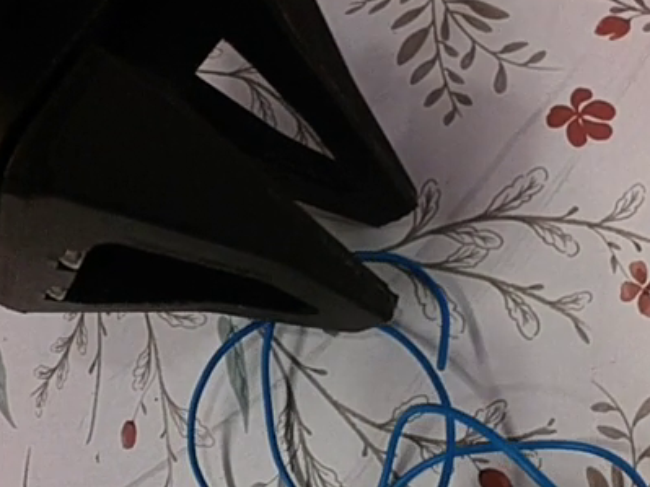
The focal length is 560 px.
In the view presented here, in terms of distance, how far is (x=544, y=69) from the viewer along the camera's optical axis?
133 mm

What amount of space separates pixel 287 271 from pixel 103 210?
0.110 feet

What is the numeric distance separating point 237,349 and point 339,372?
28mm

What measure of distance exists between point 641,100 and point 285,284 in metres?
0.101

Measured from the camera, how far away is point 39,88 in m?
0.058

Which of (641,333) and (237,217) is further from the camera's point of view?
(641,333)

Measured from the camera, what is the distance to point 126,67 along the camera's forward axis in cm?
6.6

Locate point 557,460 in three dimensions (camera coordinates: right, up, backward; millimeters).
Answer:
(50, -48, -108)

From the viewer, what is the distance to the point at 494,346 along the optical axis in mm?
119

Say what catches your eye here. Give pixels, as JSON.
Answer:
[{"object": "blue cable", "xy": [194, 425]}]

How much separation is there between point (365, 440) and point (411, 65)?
0.322ft

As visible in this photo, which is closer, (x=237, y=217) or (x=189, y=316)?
(x=237, y=217)

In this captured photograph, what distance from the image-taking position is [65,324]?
6.37 inches

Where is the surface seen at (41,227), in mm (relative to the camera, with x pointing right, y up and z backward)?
(-38, 2, -67)

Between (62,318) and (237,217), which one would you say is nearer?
(237,217)

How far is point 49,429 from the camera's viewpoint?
6.08 inches

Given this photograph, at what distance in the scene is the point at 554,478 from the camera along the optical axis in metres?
0.107

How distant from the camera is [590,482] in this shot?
10.4 centimetres
